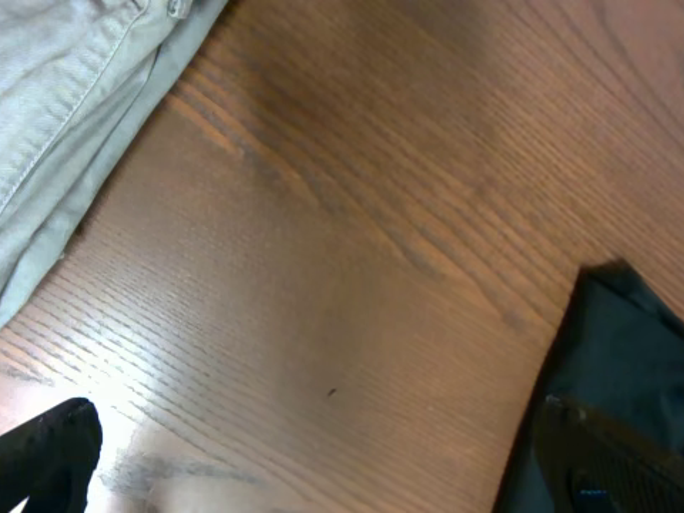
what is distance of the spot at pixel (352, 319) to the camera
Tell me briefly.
About 0.323 m from the camera.
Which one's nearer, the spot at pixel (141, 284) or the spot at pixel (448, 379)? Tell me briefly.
The closer one is the spot at pixel (141, 284).
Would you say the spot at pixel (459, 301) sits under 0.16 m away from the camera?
no
